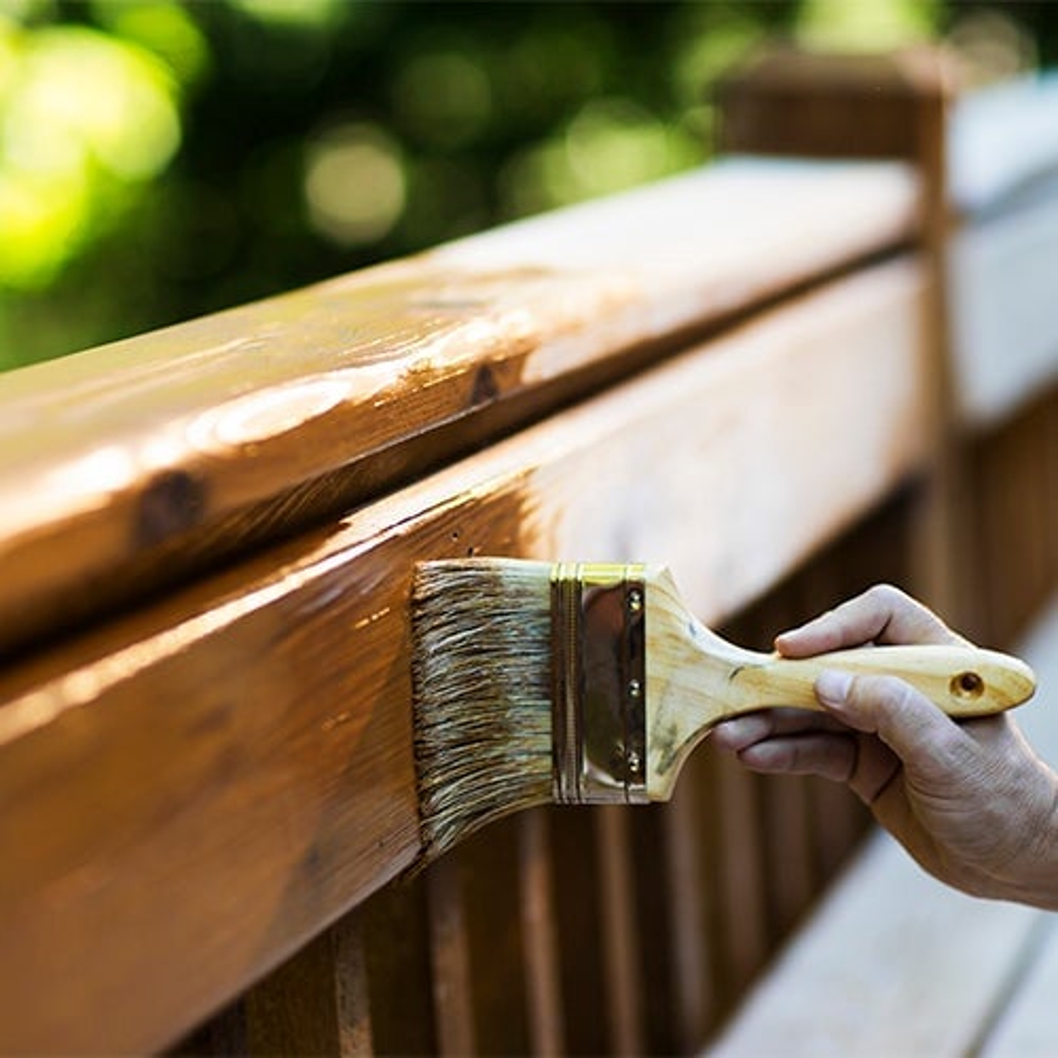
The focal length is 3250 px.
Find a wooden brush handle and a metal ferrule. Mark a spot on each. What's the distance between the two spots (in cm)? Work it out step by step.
Wooden brush handle: at (906, 663), depth ≈ 103.5 cm
Metal ferrule: at (599, 684), depth ≈ 103.4 cm
Offset in the image plane ≈ 9.8 cm
Depth offset = 103.5 − 103.4 = 0.1 cm
Distance = √(offset in the image plane² + depth offset²) = √(9.8² + 0.1²) = 9.8 cm
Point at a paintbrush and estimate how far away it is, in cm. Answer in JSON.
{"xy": [608, 686], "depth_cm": 103.4}
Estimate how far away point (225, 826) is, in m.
0.912
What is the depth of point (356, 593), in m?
0.976
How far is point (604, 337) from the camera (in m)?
1.170
